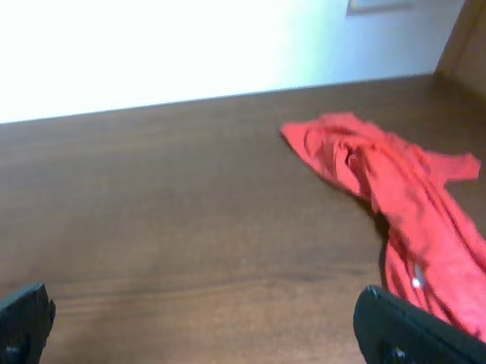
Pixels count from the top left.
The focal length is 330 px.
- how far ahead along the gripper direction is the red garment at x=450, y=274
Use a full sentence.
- Moving straight along its axis, the tool tip reaches the level of the red garment at x=450, y=274 after 16.7cm.
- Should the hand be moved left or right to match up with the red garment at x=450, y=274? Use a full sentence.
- Compared with the jaws, the red garment at x=450, y=274 is off to the right.
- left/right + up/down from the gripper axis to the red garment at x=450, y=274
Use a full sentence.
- To center the red garment at x=450, y=274 on the tool axis, the gripper moves 22.7cm to the right and 13.2cm down.
